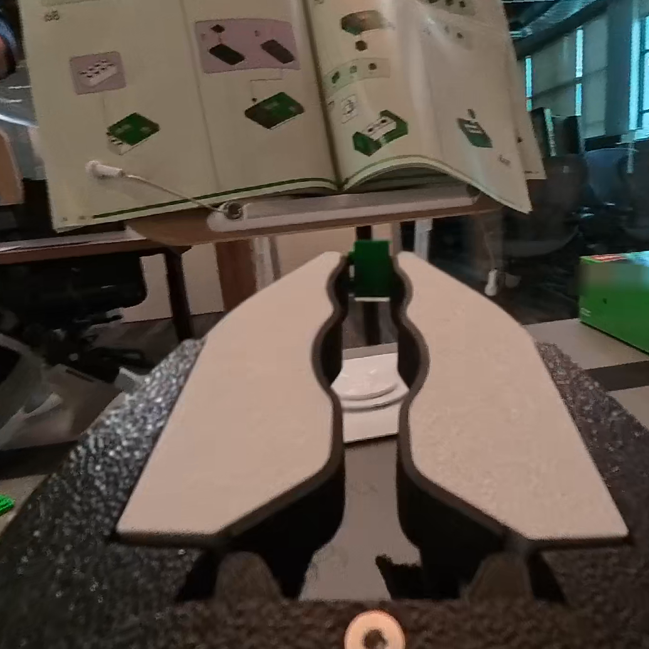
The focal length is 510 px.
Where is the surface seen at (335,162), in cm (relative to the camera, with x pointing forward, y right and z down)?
(36.6, 0.9, -12.1)

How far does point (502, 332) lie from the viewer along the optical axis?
0.314 feet

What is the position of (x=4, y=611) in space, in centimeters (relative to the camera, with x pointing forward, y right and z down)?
(6.1, -3.4, 3.1)

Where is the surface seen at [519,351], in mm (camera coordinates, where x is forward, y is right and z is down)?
(91, 36, 5)

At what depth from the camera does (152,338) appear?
344.6 cm

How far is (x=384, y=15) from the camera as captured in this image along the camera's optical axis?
362 mm

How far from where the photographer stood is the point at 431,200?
1.246 feet

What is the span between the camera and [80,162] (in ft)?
1.103

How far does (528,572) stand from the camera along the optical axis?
6.2 cm

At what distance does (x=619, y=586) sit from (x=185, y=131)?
0.344 metres

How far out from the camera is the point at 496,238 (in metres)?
2.931

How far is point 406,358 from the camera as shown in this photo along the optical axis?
0.336 feet

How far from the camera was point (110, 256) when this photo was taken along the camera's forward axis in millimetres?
1674
